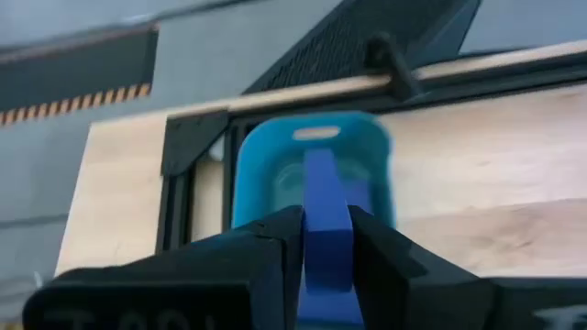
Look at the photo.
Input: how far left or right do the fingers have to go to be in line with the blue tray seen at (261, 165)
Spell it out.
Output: Left by four centimetres
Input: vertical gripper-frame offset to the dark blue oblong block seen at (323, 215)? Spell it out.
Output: Up by one centimetre
